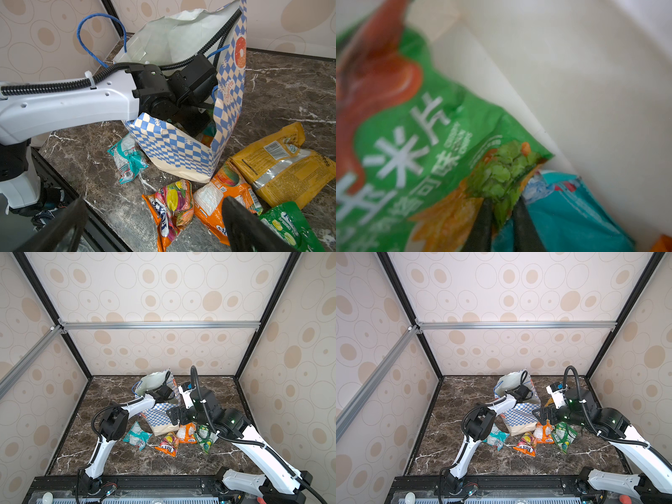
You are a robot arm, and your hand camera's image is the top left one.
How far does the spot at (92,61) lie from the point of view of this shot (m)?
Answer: 0.715 m
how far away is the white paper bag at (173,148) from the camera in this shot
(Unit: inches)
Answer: 9.2 in
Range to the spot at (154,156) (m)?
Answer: 0.300 m
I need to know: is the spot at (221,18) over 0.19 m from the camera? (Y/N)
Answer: Y
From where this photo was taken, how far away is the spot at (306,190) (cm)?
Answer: 33.1 cm
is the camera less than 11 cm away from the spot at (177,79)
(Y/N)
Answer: N
